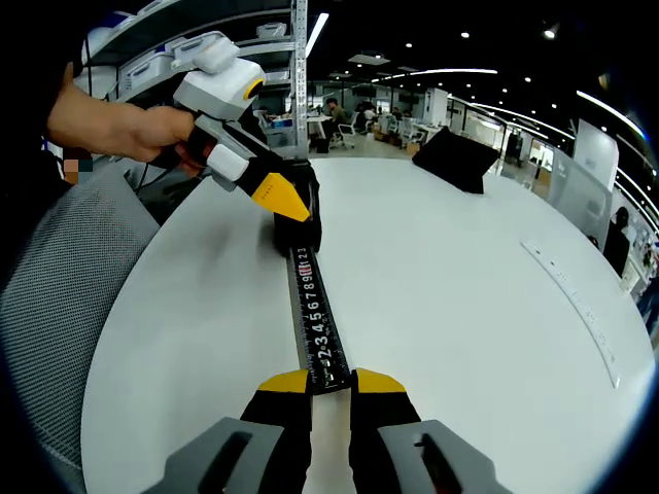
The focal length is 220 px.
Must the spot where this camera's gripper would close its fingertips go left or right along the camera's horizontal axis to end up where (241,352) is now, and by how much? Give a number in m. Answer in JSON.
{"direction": "left", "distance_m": 0.069}

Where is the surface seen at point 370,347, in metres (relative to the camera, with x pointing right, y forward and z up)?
(0.026, 0.142, -0.059)

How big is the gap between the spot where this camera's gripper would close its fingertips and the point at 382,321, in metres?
0.051

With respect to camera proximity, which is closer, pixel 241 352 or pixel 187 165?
pixel 241 352

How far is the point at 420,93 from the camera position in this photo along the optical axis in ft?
14.490

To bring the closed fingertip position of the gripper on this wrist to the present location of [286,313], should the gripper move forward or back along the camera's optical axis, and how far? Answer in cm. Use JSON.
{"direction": "forward", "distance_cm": 4.2}

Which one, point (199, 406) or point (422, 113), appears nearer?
point (199, 406)

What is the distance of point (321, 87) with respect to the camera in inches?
179.90

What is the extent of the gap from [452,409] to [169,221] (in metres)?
0.469

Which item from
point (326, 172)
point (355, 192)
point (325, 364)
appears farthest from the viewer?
point (326, 172)

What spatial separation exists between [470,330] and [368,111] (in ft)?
20.219

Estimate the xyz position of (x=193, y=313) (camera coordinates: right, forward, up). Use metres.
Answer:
(-0.124, 0.161, -0.045)

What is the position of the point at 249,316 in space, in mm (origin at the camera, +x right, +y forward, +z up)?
(-67, 163, -43)

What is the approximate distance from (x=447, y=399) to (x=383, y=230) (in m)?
0.214

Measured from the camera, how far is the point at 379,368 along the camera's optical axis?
128 millimetres

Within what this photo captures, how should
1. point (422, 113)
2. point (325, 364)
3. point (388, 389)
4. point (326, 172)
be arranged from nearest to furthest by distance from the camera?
point (388, 389), point (325, 364), point (326, 172), point (422, 113)

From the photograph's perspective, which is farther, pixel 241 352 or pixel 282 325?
pixel 282 325

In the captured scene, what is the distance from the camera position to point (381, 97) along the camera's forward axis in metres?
4.713

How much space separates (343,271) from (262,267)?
83 mm

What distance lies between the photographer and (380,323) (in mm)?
158

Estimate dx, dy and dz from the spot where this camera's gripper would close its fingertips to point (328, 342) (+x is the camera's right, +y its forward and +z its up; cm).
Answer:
(-0.7, 0.2, 1.3)

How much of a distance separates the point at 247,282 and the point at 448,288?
19.1 centimetres

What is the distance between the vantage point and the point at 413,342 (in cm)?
14.3

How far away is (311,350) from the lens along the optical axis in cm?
12.0

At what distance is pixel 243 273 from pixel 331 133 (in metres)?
4.793

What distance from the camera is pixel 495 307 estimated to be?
0.529 feet

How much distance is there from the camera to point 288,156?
1099 mm
